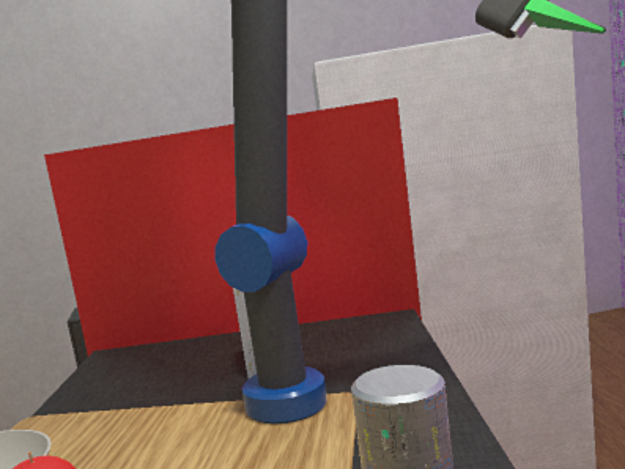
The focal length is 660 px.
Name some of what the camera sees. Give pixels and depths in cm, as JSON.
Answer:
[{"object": "can", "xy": [405, 444], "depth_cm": 50.3}]

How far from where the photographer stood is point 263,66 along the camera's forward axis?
0.677 m

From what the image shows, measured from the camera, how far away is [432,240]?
169.7cm

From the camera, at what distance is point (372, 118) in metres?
1.073

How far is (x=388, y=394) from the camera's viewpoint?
50.7cm

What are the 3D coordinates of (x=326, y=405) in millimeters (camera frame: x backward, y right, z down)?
(-769, 16, 201)

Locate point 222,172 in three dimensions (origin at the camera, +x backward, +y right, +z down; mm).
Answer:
(-1081, -147, -101)

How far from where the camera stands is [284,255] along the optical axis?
0.720 metres

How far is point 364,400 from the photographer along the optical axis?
0.511 m

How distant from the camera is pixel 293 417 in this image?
72.9 cm

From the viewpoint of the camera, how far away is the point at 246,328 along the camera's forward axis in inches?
34.50
